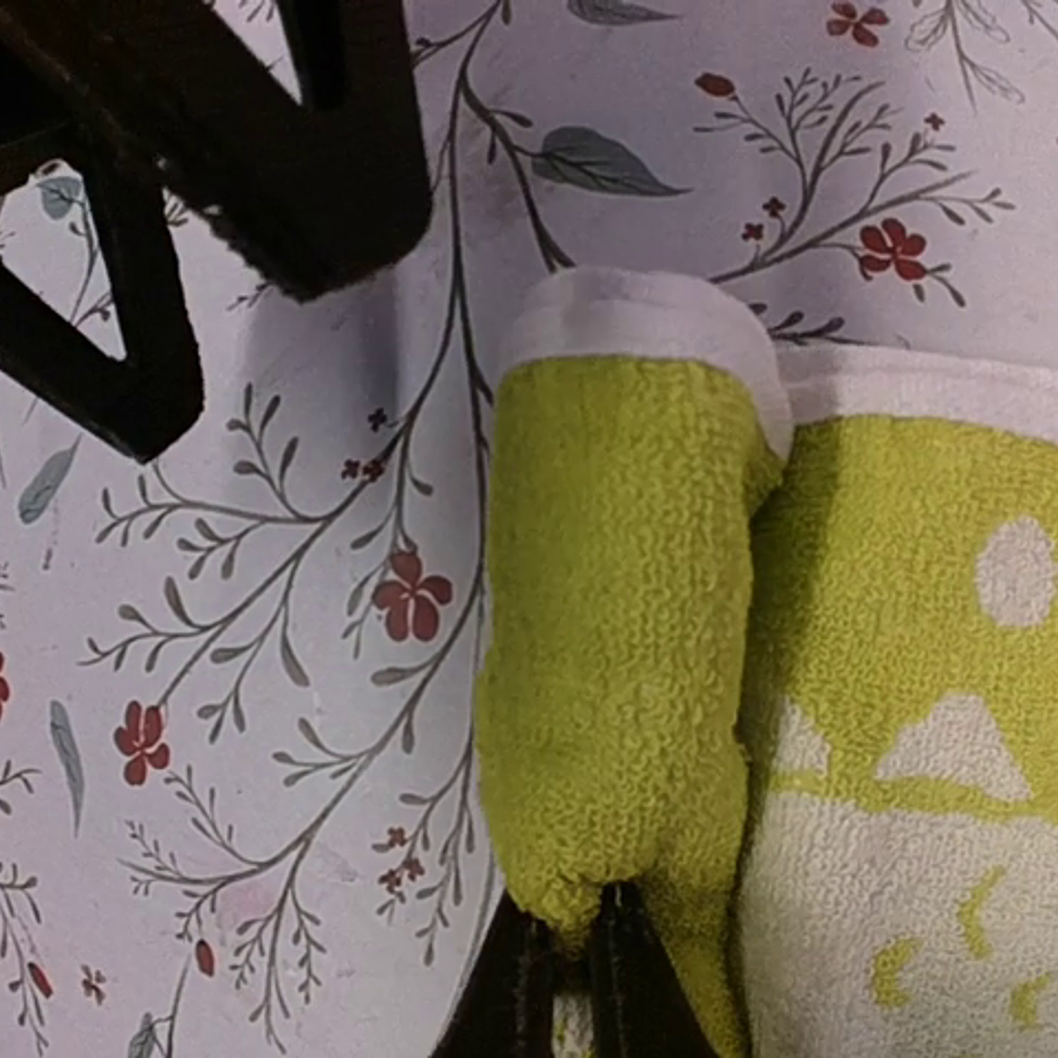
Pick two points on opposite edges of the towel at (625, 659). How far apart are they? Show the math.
Physical size ~ 3.0 cm
Edge pixels: (489, 650), (741, 668)
Size in pixels = sqrt((741 - 489)**2 + (668 - 650)**2) = 253 px
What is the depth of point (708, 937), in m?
0.092
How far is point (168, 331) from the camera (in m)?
0.106
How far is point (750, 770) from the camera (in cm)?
9.7
